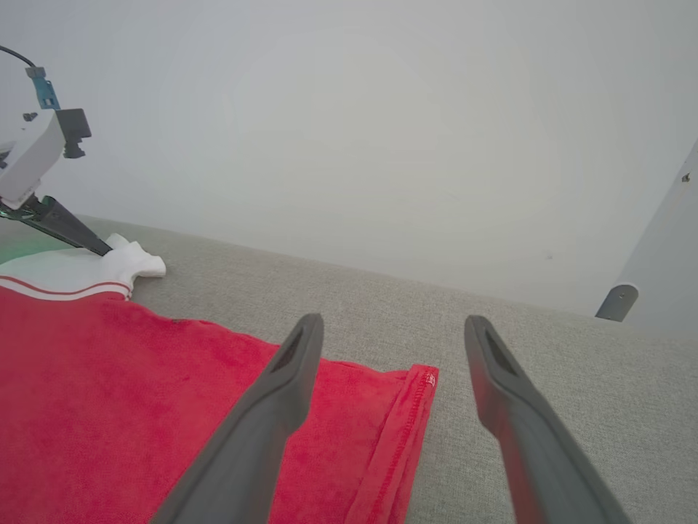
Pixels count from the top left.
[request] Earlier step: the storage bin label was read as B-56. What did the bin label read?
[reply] B-56
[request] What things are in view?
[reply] A red cloth with a white part, a grey fabric-like surface, a pale wall, two grey gripper fingers in front, and another robot gripper with a cable.
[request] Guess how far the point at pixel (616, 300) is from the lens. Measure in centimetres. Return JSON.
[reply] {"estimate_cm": 49.0}
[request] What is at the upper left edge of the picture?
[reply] It is part of another robot arm, white and black with a blue connector and a cable.
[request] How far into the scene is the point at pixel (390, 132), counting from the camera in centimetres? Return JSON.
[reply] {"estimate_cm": 46.1}
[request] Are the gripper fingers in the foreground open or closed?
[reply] The two foreground fingers are open, with a gap between them.
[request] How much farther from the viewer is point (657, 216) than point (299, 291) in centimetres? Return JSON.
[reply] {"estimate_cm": 6.4}
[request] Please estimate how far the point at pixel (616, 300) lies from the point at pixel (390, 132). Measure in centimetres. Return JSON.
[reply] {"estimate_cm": 41.1}
